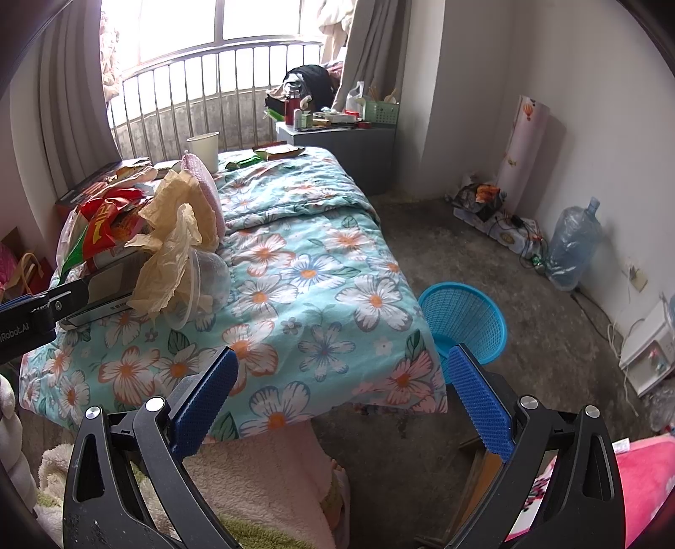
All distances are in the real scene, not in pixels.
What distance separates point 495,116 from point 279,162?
150.6 centimetres

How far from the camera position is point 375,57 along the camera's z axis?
106.5cm

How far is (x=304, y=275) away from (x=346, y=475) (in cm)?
50.0

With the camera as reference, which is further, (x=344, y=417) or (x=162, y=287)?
(x=344, y=417)

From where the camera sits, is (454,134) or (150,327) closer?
(150,327)

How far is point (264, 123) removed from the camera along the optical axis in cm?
200.3

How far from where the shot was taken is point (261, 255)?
0.299m

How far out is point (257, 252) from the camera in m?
0.302

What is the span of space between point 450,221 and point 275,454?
4.452 feet

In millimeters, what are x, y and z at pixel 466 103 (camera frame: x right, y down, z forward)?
(669, -958, 1076)

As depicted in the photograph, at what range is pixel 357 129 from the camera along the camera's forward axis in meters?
1.113

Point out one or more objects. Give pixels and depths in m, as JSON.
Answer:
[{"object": "bed", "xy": [312, 270], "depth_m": 0.283}]

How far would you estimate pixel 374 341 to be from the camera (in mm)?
225

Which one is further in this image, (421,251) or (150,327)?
(421,251)

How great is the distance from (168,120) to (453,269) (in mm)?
2452

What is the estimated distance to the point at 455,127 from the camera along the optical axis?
117.3cm

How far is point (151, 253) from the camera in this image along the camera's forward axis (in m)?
0.231

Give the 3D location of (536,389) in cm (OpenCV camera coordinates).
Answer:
(64.9, 37.8, 64.0)
